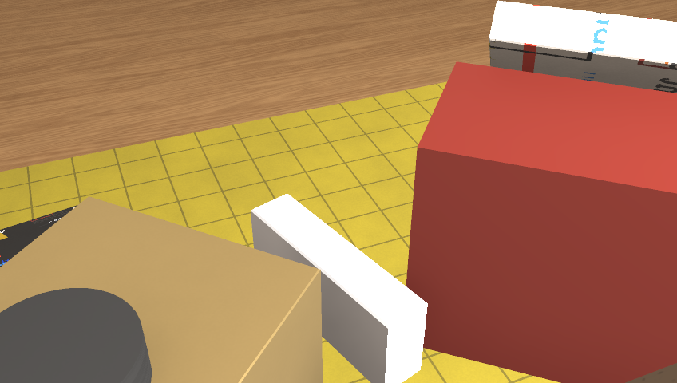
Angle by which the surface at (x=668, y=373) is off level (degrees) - 52 degrees
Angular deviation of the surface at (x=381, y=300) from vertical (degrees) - 90 degrees
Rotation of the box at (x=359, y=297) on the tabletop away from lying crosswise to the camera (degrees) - 51 degrees
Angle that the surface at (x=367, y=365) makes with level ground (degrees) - 90 degrees
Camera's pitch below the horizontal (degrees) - 36 degrees
